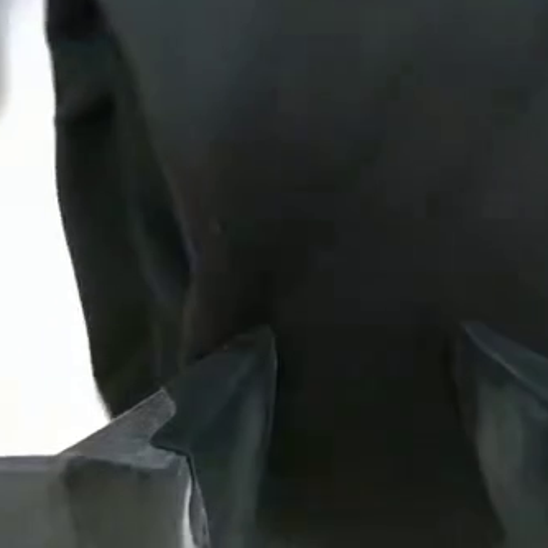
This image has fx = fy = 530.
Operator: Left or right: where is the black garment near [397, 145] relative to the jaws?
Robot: right
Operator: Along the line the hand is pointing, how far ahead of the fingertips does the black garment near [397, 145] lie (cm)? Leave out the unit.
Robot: 6.0
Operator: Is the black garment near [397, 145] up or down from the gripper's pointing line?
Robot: up
